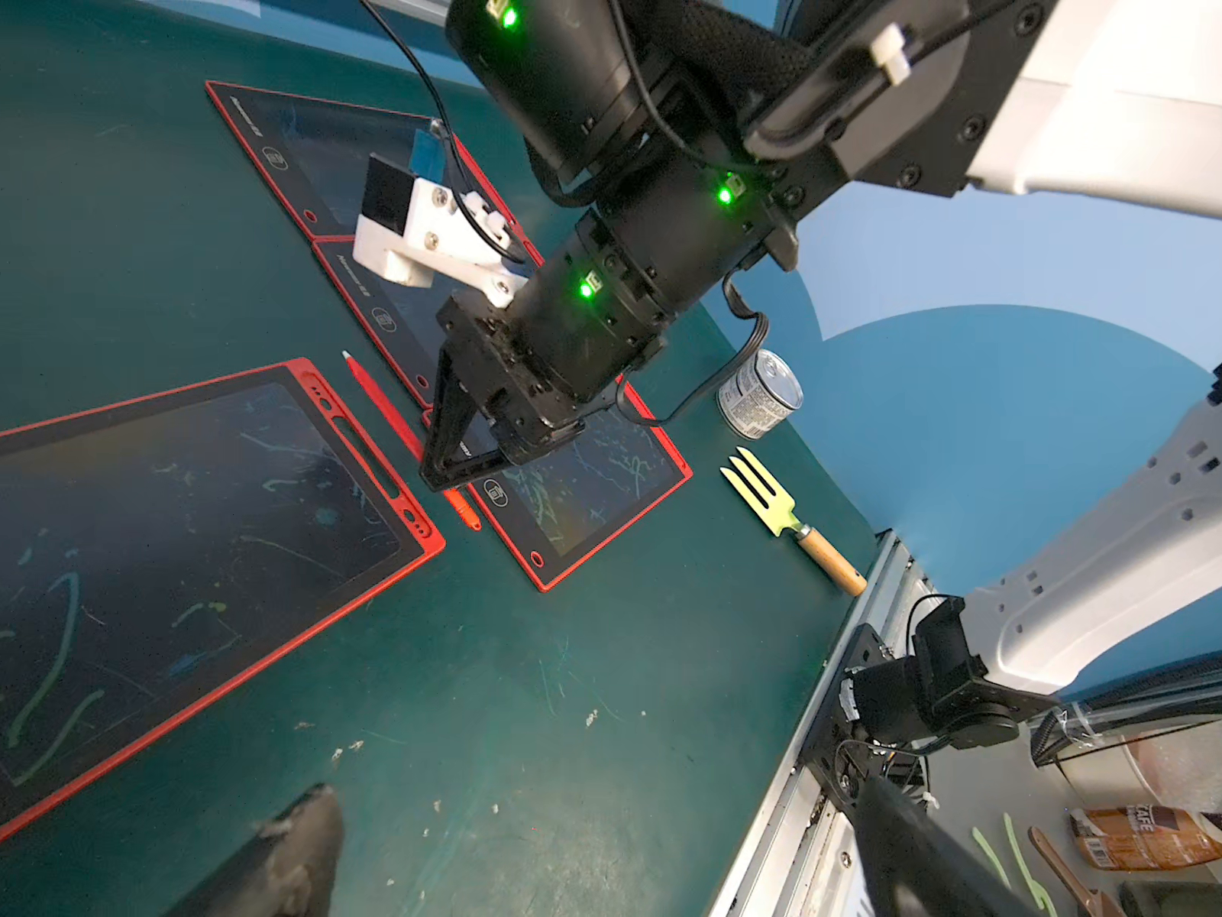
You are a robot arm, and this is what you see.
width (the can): 88 millimeters
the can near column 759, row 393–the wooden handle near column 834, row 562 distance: 179 millimeters
